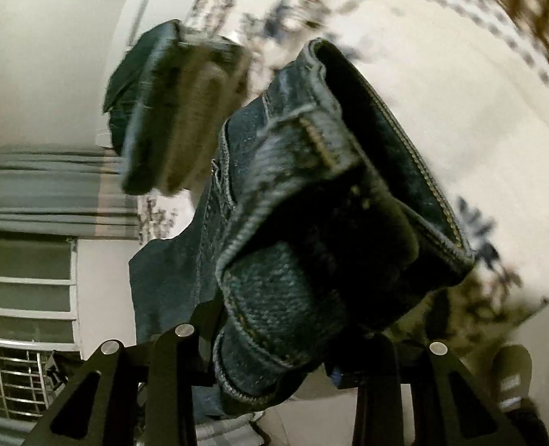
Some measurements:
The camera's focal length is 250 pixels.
Given point [136, 359] and point [173, 177], the farther one from the lens is point [173, 177].
The camera's distance to point [129, 102] comes out to one thousand seventy-five millimetres.
Point [460, 66] and point [129, 102] sit about one thousand four hundred nineteen millimetres from each other.
Measured point to point, point [454, 85] and point [285, 309] are two hundred eight millimetres apart.
